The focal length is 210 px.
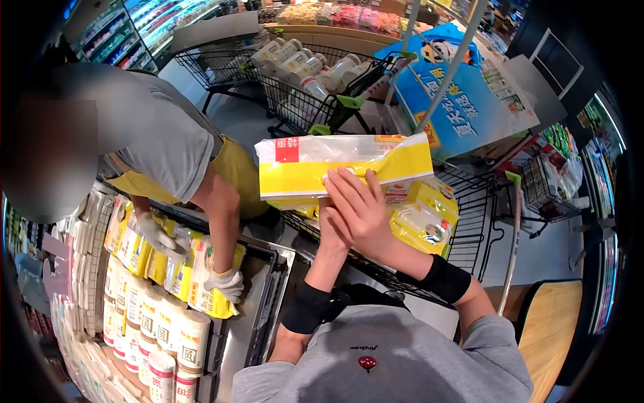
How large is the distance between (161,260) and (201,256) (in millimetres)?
200

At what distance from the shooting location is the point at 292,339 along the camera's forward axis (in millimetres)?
312

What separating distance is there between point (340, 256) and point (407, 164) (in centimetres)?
18.6

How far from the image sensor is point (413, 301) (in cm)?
115.5

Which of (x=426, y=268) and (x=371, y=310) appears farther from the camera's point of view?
(x=371, y=310)

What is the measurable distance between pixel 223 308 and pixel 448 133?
4.361 feet

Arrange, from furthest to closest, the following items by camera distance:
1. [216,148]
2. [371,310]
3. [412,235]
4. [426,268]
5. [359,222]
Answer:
[412,235] > [216,148] > [371,310] > [426,268] > [359,222]

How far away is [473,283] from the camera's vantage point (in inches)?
10.37

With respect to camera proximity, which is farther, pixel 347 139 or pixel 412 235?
pixel 412 235

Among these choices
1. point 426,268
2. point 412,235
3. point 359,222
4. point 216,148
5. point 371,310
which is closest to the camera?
point 359,222

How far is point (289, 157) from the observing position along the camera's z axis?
0.897 feet

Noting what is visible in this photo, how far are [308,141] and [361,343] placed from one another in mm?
293

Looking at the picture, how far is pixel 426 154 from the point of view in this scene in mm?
247

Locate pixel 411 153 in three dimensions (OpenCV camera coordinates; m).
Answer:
(0.126, -0.065, 0.250)

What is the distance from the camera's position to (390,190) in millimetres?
305

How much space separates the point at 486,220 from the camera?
0.567 m

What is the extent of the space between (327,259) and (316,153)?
0.569ft

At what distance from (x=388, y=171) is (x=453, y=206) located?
67.5cm

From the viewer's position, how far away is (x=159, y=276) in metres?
0.558

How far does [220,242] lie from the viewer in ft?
1.309

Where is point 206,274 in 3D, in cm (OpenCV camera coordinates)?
(-35.6, 23.0, 57.0)

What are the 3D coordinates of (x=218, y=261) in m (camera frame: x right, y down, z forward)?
(-0.238, 0.141, 0.445)
